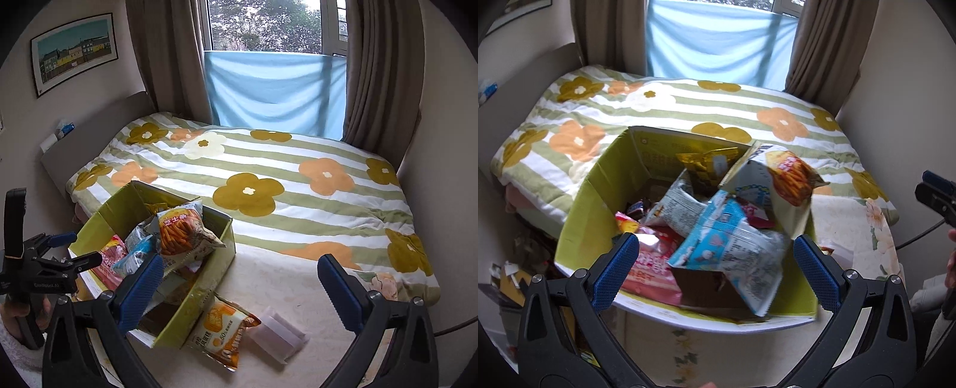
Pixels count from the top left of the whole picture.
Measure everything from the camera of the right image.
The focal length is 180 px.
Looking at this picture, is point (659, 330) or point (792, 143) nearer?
point (659, 330)

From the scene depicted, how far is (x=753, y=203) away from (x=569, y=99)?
1.090 meters

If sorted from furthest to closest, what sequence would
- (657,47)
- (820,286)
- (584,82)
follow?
(657,47) → (584,82) → (820,286)

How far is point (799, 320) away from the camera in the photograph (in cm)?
14.7

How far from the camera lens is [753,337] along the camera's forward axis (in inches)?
8.49

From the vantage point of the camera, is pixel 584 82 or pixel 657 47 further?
pixel 657 47

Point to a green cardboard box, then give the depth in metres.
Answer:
(592, 205), 0.213 metres

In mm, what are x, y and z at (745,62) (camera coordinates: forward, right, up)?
(1188, 221, 919)

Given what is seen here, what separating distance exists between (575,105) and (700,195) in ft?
3.021

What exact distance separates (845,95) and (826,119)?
36.8 centimetres

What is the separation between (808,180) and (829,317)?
0.288m

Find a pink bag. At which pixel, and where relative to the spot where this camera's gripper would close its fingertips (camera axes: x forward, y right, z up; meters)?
(651, 263), offset (0.073, -0.081, -0.066)

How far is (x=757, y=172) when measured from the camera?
213 mm

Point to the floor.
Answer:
(542, 254)

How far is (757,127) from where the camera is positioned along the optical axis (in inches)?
33.20

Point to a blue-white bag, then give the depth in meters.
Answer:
[732, 247], 0.173 meters

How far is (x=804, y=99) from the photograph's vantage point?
4.047 ft

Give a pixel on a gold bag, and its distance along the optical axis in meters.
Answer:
(708, 161), 0.265 meters

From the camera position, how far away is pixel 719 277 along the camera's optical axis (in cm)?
21.5

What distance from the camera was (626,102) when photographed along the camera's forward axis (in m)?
0.836

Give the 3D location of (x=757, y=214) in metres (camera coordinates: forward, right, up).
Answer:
(0.212, 0.048, -0.039)

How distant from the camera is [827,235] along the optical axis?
0.345 meters
